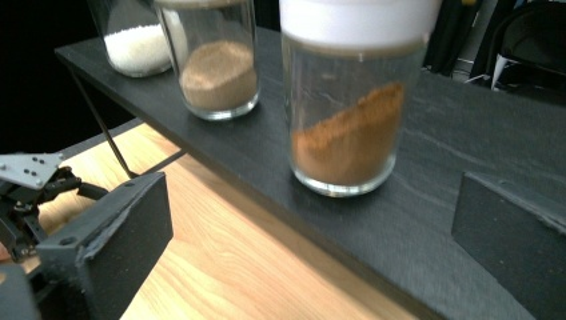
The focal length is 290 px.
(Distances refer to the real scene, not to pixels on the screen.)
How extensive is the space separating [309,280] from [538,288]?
0.295 meters

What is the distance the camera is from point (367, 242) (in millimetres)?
136

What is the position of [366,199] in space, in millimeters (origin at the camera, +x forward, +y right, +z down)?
(156, 45, 21)

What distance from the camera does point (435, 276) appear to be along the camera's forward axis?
0.122 metres

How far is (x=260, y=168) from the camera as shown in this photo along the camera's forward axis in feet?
0.582

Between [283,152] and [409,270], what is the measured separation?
0.324 feet

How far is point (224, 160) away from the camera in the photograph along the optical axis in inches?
7.26

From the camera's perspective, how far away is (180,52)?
18.9 centimetres

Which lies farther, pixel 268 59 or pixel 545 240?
pixel 268 59

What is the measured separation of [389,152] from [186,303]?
290 millimetres

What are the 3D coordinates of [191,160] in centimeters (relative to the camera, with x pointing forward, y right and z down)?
(50.5, -15.8, 0.1)

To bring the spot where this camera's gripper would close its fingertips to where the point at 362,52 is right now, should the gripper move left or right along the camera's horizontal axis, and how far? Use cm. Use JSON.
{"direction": "right", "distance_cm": 2.2}

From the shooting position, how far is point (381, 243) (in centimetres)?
13.5

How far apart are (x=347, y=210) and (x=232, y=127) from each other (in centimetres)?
10.6

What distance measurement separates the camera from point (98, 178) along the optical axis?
48.2 centimetres

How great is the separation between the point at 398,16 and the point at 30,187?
0.410 meters

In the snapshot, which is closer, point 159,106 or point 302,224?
point 302,224

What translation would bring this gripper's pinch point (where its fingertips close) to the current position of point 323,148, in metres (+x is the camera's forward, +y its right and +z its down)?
(0.029, 0.011, -0.012)

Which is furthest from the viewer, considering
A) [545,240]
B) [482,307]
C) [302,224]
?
[302,224]

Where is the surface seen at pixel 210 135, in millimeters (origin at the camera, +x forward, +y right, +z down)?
(206, -51, -17)

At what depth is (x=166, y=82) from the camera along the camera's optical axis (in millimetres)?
272

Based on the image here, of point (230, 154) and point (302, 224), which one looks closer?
point (302, 224)

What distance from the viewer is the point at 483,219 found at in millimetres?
79

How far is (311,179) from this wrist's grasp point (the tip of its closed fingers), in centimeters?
4.4

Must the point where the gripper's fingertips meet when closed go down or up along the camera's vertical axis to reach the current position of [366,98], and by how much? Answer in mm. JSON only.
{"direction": "up", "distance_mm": 33}

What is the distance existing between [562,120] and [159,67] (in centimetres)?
33.2

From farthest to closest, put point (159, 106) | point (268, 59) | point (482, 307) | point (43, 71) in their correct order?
point (43, 71) → point (268, 59) → point (159, 106) → point (482, 307)
